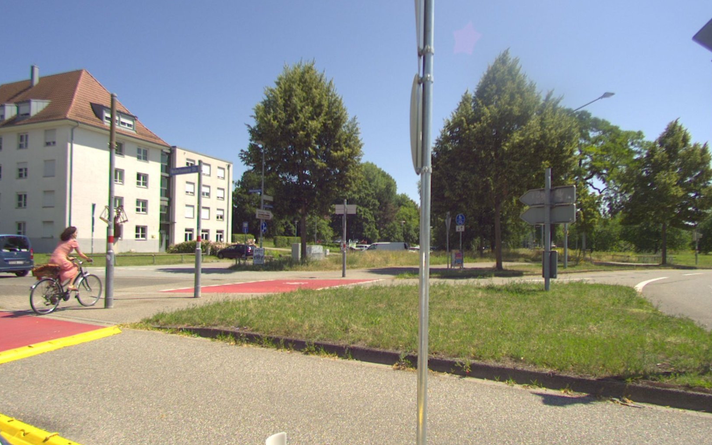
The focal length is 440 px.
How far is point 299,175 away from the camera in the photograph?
2623 centimetres

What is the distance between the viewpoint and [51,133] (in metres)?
39.7

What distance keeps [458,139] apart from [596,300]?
16323 millimetres

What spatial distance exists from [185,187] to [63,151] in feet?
48.2

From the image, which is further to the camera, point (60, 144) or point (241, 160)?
point (60, 144)

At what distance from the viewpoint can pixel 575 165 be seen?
22.8 meters

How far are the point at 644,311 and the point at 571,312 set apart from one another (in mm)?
1366

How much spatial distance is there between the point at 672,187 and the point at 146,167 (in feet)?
157

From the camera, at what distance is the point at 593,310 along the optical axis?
841 centimetres

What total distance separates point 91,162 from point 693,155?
50834mm

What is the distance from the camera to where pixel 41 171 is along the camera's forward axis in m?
39.9

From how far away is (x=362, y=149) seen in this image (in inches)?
1000

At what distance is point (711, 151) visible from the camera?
111 ft

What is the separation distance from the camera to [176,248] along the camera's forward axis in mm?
45382

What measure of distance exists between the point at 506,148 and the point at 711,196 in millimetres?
22474

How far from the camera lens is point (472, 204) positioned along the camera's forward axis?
23151 mm

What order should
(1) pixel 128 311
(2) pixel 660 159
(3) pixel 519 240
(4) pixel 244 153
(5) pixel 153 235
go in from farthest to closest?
(3) pixel 519 240 → (5) pixel 153 235 → (2) pixel 660 159 → (4) pixel 244 153 → (1) pixel 128 311

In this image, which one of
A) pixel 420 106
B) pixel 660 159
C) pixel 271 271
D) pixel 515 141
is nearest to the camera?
pixel 420 106

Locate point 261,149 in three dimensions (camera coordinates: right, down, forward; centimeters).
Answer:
(-558, -414, 2583)

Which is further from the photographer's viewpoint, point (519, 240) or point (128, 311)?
point (519, 240)

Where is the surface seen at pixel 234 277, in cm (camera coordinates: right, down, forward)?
(-565, 247, 2023)

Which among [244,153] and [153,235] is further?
[153,235]

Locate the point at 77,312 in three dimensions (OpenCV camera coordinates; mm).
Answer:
(-5647, 1781, 8794)
